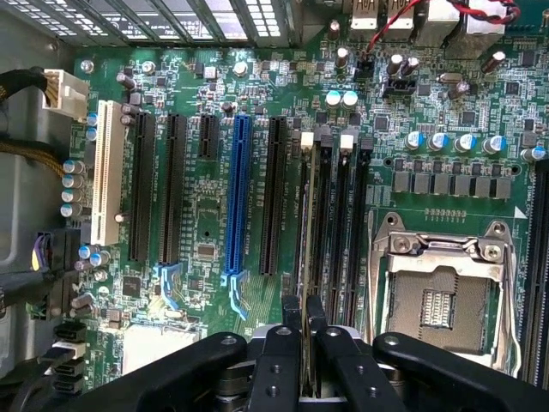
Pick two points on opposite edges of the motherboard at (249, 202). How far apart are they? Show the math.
Physical span ≈ 26.4 cm
Endpoints: (81, 208), (532, 194)
Span in pixels = √((532 - 81)² + (208 - 194)²) = 451 px
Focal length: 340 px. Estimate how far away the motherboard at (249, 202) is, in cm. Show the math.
Distance = focal length · physical span / span in pixels = 340 · 26.4 / 451 = 19.9 cm
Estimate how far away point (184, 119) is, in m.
0.200
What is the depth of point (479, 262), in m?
0.176
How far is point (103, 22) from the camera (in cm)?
18.2
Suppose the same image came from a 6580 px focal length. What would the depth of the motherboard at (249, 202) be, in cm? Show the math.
Distance = focal length · physical span / span in pixels = 6580 · 26.4 / 451 = 385.2 cm
